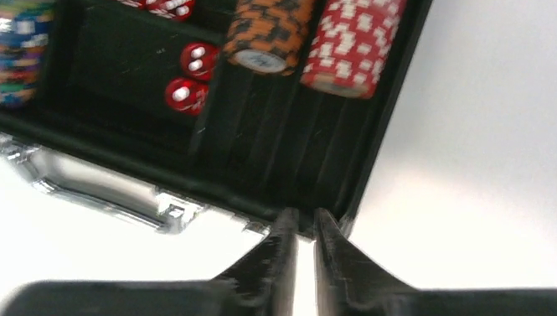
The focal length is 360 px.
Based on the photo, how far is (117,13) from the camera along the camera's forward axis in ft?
0.765

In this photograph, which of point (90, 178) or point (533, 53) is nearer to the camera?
point (533, 53)

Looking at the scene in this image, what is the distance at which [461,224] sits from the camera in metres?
0.221

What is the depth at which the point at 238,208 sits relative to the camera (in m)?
0.200

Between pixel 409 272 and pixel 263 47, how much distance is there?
166 mm

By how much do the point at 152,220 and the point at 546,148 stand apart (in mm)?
256

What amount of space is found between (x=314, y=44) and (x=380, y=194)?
10.3 cm

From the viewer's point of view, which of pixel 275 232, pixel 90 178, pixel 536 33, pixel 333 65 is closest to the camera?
pixel 275 232

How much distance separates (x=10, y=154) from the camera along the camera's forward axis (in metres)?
0.229

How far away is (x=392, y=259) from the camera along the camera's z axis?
0.750 ft

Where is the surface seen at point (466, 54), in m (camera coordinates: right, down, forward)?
(0.116, -0.064, 0.215)

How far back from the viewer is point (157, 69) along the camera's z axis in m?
0.233

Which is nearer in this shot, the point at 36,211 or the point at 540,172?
the point at 540,172

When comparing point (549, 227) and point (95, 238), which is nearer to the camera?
point (549, 227)

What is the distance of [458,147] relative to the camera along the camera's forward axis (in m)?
0.219

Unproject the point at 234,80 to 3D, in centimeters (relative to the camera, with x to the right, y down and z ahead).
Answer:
(-2.5, -4.5, 21.7)

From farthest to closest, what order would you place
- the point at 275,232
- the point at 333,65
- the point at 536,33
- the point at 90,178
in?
the point at 90,178 → the point at 536,33 → the point at 333,65 → the point at 275,232

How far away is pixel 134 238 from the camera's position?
0.252 metres

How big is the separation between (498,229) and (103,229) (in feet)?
0.863

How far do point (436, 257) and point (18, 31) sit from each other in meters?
0.279

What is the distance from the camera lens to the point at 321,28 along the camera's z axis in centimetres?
18.9

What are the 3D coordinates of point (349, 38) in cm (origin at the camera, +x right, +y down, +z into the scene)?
(3.5, -5.9, 17.8)

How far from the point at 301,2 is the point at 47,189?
0.205 meters
